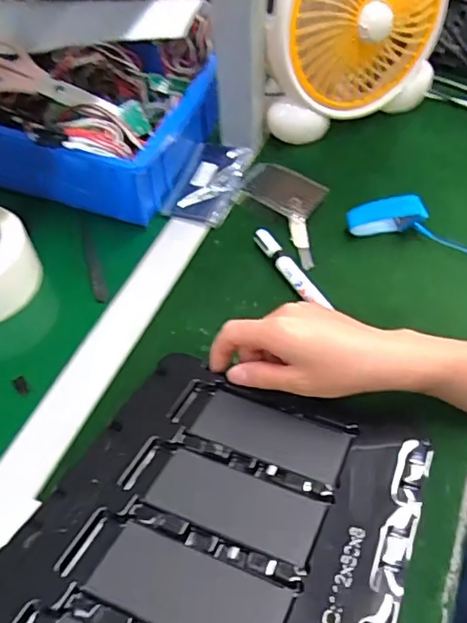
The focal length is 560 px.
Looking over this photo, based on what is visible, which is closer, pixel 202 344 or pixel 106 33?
pixel 202 344

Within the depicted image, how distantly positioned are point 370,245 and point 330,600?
1.160ft

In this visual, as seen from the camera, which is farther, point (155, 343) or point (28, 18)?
point (28, 18)

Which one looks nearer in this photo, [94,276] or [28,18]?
[94,276]

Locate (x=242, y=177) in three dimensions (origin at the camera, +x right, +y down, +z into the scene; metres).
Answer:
(0.010, -0.144, 0.608)

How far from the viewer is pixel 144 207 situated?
0.594m

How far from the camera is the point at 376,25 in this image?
568mm

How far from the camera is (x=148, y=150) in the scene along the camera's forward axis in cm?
54.3

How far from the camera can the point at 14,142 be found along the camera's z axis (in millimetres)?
552

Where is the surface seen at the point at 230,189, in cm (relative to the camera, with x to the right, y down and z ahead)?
(-0.3, -12.9, 59.9)

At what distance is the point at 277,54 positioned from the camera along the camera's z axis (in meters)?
0.570

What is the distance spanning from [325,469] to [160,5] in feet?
1.526

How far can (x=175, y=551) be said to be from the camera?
335mm

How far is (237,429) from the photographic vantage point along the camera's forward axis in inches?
16.10

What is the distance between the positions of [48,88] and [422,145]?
420 millimetres

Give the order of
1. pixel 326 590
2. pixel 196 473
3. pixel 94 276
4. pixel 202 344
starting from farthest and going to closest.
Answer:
pixel 94 276 → pixel 202 344 → pixel 196 473 → pixel 326 590

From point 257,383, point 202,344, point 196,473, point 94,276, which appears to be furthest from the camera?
point 94,276

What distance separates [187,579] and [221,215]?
360mm

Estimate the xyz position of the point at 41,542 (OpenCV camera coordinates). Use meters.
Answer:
(-0.113, 0.136, 0.338)

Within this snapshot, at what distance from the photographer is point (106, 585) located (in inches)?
12.51

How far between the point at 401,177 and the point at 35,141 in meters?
0.375

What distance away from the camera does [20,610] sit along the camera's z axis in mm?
305

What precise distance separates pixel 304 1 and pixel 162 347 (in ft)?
1.177
